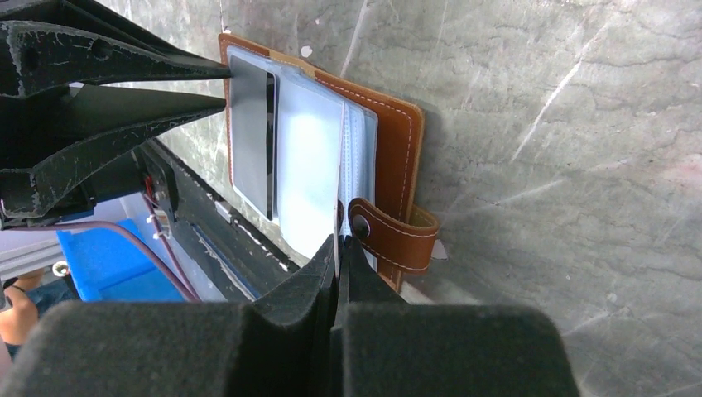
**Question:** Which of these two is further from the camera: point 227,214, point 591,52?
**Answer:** point 227,214

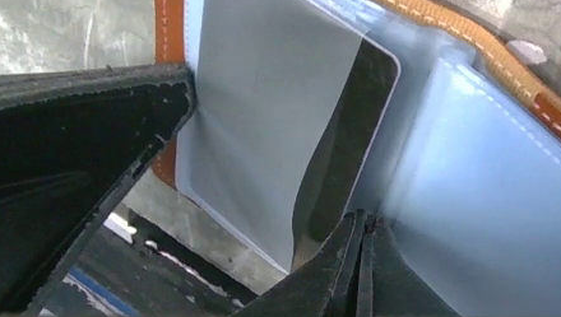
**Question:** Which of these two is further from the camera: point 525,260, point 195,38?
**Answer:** point 195,38

